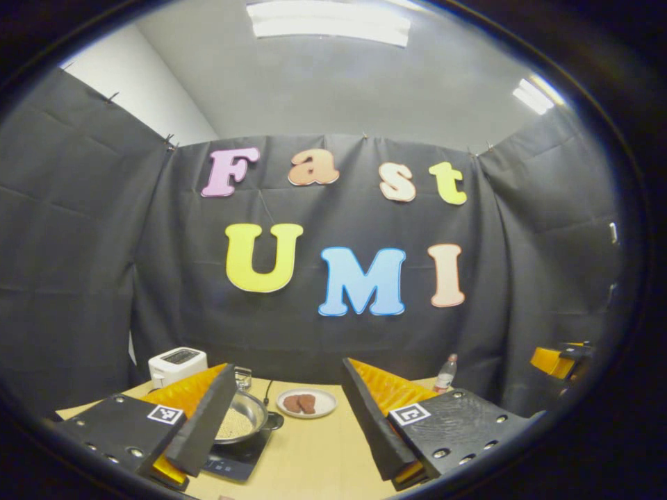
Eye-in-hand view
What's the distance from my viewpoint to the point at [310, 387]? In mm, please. Approx. 780 mm
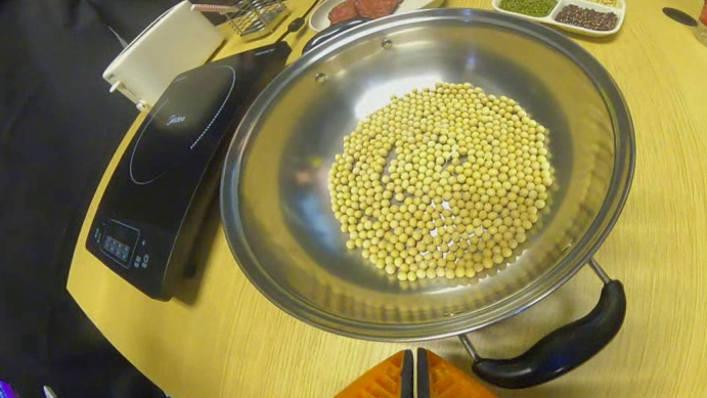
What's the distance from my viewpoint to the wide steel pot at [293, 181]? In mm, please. Approx. 252 mm
